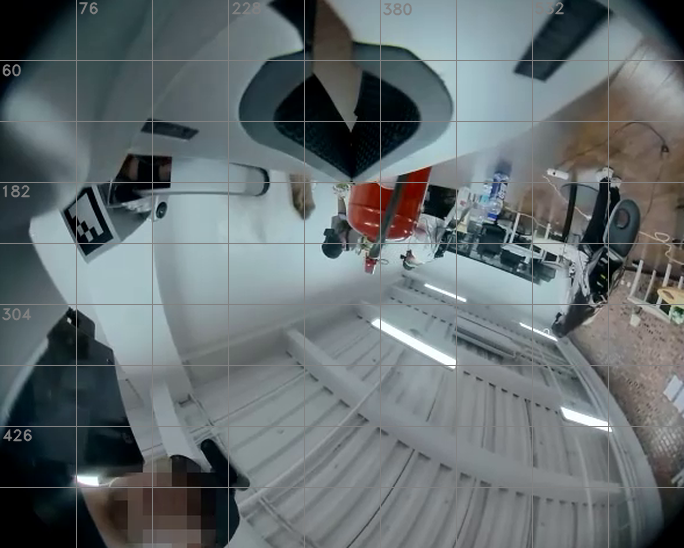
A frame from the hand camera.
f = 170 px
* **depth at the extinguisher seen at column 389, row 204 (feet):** 0.7
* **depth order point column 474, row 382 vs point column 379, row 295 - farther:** point column 379, row 295
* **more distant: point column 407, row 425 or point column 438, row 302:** point column 438, row 302
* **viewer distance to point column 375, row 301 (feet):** 14.7
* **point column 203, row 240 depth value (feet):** 4.7
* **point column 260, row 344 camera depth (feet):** 6.9
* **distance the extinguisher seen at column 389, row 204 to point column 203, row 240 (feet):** 6.1
